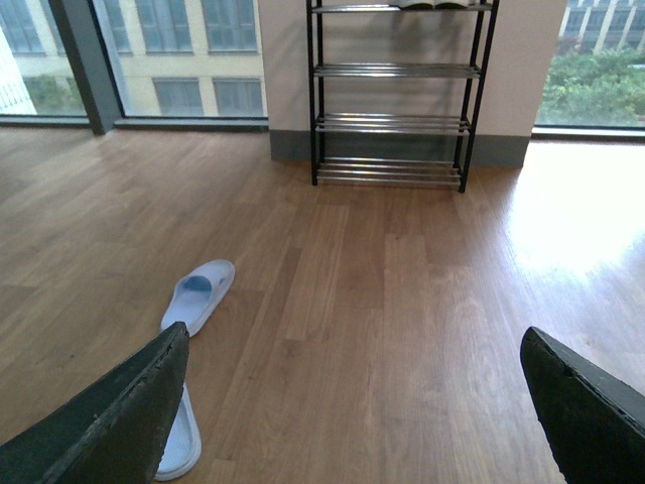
Question: What's the camera's distance to the point at (321, 399)?
[A] 96.5 inches
[B] 26.3 inches
[C] 50.4 inches
[D] 13.7 inches
Answer: B

Question: How far from the camera would you say the point at (442, 107) is?
[A] 115.0 inches
[B] 54.0 inches
[C] 25.3 inches
Answer: B

Question: If you measured from the camera, would the point at (292, 228) or the point at (232, 362) be closer?
[A] the point at (292, 228)
[B] the point at (232, 362)
Answer: B

Question: how far away is the point at (178, 242) from the camera in this shot
[A] 102.1 inches
[B] 65.8 inches
[C] 42.4 inches
Answer: C

Question: Pick the nearer of the point at (199, 228) and the point at (517, 264).
[A] the point at (199, 228)
[B] the point at (517, 264)
Answer: B

